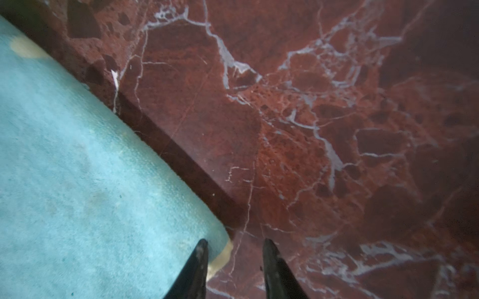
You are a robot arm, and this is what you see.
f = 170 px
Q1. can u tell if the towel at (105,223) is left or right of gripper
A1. left

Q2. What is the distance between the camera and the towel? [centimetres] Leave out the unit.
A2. 11.6

